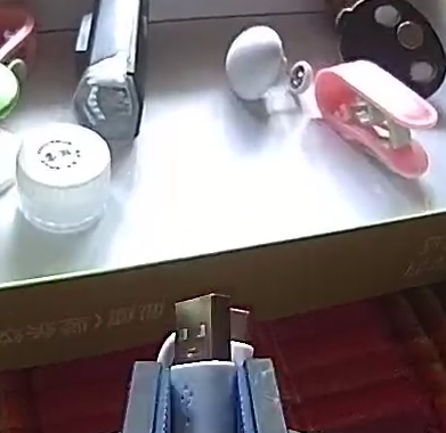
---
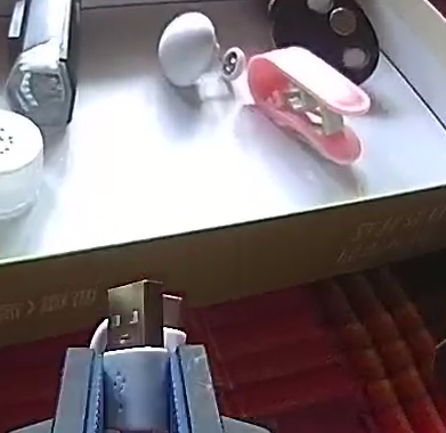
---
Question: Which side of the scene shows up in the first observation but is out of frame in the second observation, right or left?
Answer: left

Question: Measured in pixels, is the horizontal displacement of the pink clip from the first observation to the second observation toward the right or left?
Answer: left

